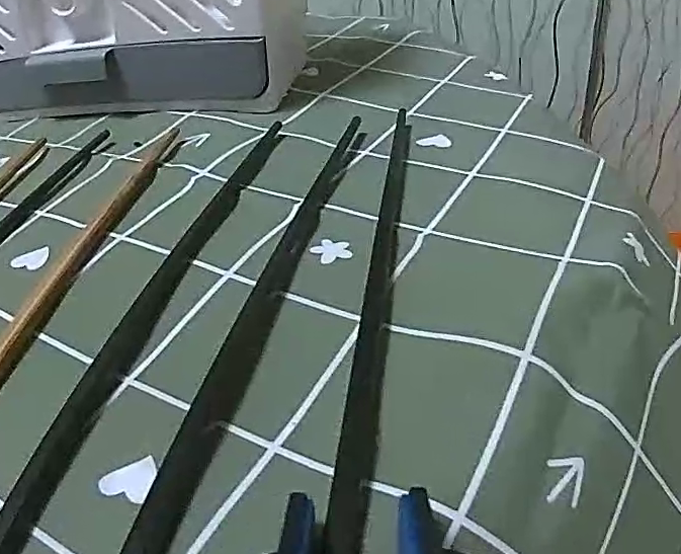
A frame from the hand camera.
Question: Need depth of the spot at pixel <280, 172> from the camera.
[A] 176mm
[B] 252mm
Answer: [B]

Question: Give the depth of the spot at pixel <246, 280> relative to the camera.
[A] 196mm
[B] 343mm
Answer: [A]

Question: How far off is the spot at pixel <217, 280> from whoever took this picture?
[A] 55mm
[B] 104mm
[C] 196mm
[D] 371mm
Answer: [C]

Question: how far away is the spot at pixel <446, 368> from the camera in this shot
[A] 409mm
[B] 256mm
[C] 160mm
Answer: [C]

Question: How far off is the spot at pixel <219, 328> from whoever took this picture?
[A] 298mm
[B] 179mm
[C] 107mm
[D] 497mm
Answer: [B]

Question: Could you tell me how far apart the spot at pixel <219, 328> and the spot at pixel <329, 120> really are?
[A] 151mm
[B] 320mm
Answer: [A]

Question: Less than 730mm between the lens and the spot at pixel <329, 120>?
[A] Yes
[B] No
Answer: [A]

